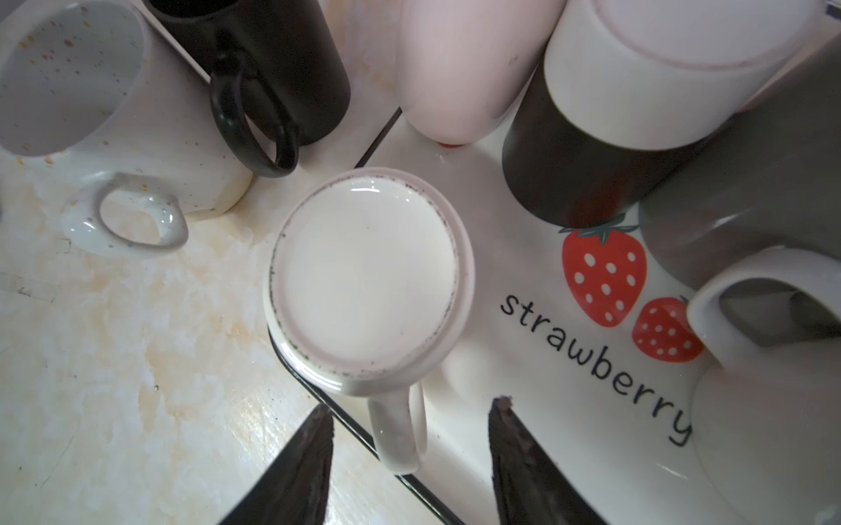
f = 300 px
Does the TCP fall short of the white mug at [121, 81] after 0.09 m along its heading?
Yes
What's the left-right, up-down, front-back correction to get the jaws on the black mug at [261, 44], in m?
0.073 m to the left, 0.107 m up, 0.118 m forward
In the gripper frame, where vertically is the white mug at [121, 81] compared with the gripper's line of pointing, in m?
0.093 m up
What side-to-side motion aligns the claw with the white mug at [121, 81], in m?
0.178 m to the left
